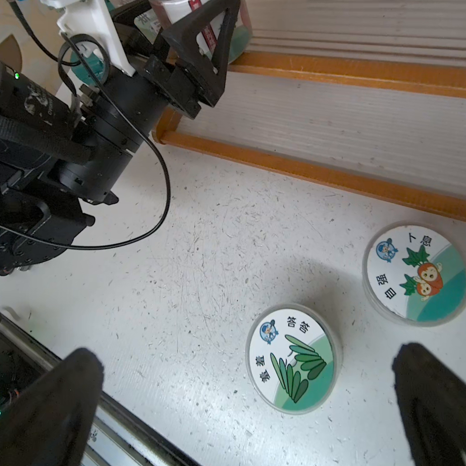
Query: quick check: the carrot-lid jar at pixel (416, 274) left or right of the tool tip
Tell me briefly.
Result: My answer: right.
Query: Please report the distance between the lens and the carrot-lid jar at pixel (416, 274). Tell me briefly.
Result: That's 257 millimeters.
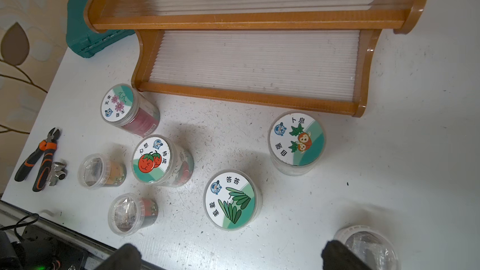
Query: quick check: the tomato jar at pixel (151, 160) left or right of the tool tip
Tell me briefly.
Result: My answer: left.
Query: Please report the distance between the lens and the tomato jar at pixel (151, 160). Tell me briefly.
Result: That's 331 millimeters.
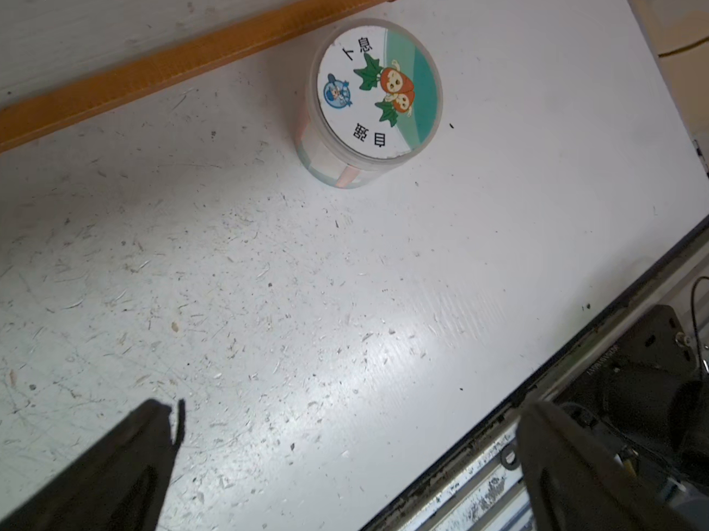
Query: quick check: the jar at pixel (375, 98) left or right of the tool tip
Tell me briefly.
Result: My answer: right.
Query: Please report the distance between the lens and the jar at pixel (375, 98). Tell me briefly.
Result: That's 210 millimeters.
